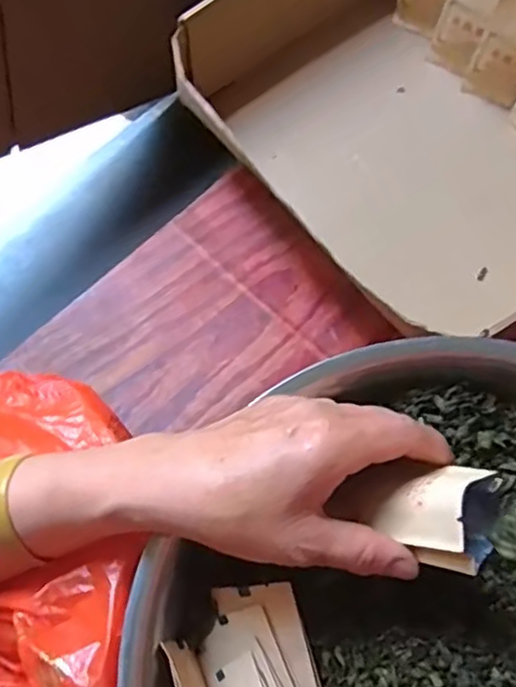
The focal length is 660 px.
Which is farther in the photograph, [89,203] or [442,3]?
[89,203]

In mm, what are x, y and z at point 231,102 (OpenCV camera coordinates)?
(-24, -202, 568)

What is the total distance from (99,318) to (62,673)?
25.7cm

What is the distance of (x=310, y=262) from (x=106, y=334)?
162mm

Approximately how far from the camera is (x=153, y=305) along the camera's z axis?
492 millimetres

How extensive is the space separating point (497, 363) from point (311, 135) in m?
0.28

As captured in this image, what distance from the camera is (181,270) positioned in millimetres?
503

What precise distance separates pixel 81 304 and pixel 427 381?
0.26 meters

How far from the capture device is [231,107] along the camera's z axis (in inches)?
22.40

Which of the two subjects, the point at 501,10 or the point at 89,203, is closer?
the point at 501,10

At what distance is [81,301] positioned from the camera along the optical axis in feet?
1.62

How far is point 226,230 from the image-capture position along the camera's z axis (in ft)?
1.71

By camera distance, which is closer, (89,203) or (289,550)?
(289,550)

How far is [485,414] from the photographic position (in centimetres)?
38.4

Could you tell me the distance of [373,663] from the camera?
33.3 cm

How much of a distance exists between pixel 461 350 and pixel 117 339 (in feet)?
0.80

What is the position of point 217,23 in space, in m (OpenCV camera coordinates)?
(-0.032, -0.243, 0.516)

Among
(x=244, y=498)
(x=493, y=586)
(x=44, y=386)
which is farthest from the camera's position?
(x=44, y=386)

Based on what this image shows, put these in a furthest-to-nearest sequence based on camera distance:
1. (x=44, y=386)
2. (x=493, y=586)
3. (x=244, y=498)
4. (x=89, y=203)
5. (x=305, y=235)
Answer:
(x=89, y=203) > (x=305, y=235) > (x=44, y=386) > (x=493, y=586) > (x=244, y=498)

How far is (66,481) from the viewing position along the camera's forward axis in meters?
0.31

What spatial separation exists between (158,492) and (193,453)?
0.02 meters

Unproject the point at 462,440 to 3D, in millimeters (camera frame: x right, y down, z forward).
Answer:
(116, 56, 382)

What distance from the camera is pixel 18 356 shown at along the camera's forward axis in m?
0.47
